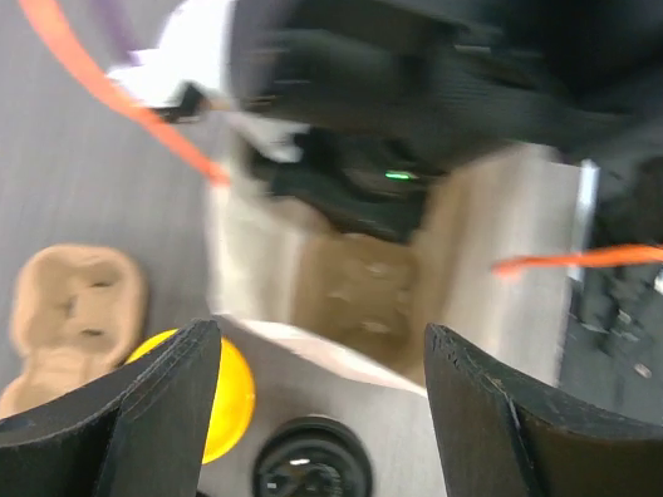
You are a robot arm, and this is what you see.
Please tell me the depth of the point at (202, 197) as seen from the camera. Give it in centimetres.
49.0
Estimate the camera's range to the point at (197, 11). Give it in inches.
8.5
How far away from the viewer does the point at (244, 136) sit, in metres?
0.244
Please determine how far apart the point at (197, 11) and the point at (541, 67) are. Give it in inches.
5.9
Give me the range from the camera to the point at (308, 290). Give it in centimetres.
37.5
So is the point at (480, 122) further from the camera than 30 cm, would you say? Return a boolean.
False
